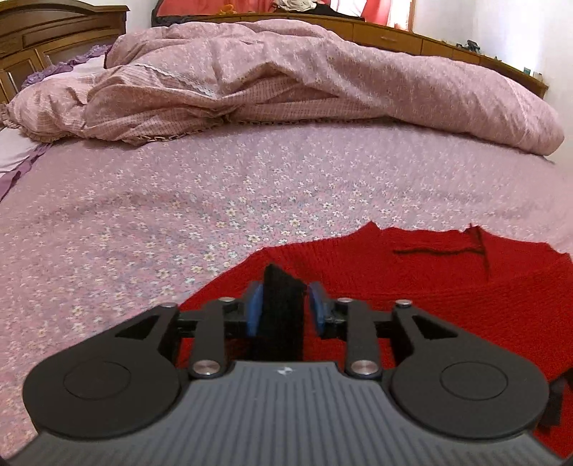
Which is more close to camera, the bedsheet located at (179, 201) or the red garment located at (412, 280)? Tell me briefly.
That would be the red garment.
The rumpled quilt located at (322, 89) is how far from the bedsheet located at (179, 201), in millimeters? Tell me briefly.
That's roughly 326 mm.
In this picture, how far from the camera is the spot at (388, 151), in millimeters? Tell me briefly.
Approximately 424 mm.
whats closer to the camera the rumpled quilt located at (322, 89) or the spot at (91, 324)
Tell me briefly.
The spot at (91, 324) sits closer.
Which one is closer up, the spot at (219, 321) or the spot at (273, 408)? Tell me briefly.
I'd say the spot at (273, 408).
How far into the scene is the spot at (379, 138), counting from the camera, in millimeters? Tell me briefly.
It's 464 mm away.
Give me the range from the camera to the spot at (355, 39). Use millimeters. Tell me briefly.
Its depth is about 1735 mm.
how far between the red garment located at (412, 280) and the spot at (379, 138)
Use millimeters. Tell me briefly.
Roughly 331 mm.
